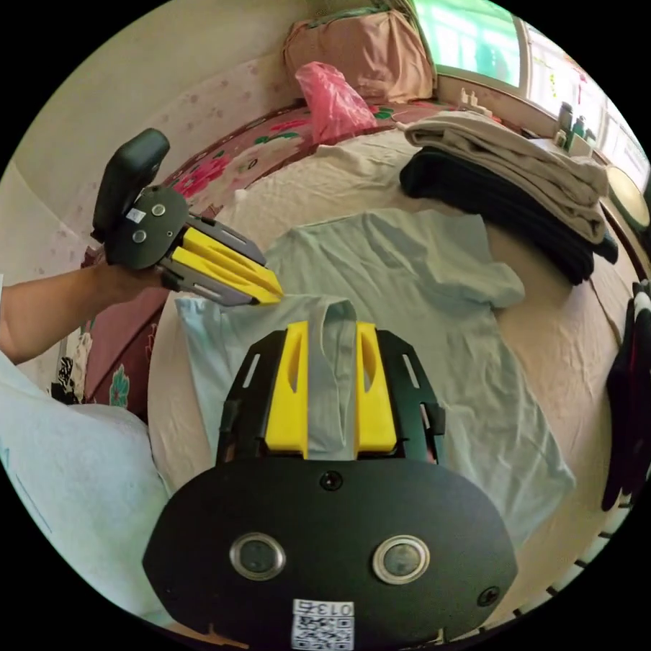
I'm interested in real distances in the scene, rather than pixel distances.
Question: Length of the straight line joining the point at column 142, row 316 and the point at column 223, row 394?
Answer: 54.3 cm

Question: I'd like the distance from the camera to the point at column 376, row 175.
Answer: 33.5 cm

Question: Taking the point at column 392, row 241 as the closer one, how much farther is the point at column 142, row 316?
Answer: 23.3 cm

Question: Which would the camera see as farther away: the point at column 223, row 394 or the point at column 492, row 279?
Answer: the point at column 223, row 394

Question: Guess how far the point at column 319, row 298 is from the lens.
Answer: 25.2 cm

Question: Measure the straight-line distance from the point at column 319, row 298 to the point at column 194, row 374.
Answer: 22.2 cm

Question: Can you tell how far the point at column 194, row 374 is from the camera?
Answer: 26.6 cm

